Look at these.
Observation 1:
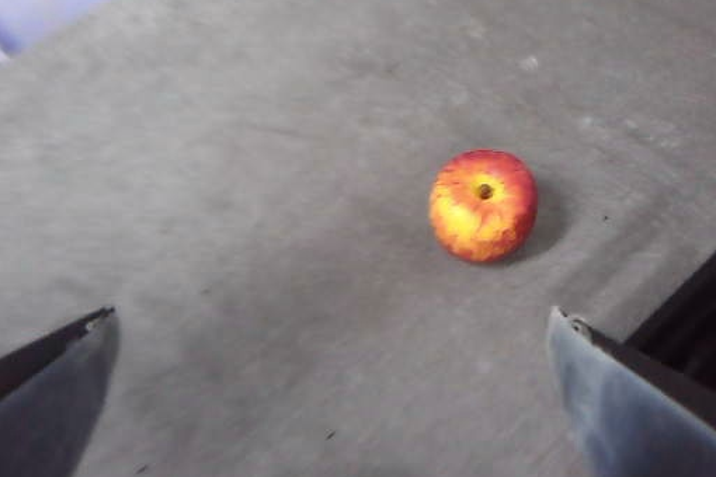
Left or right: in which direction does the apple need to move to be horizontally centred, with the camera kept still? Left
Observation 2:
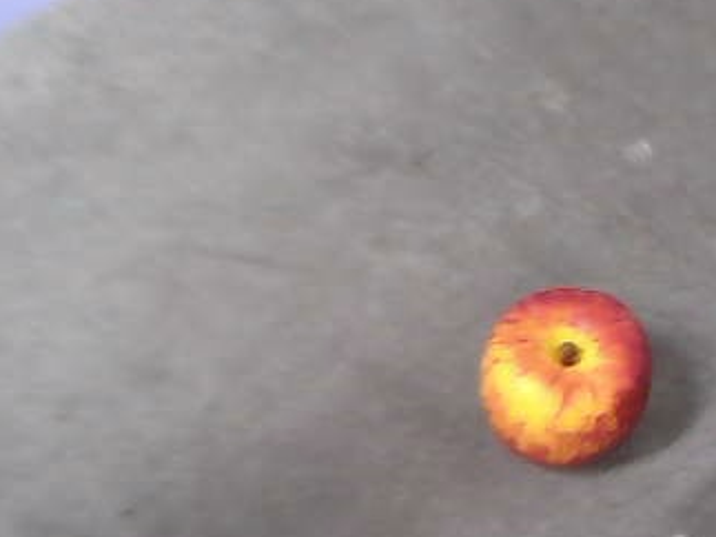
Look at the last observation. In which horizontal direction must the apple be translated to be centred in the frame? Left
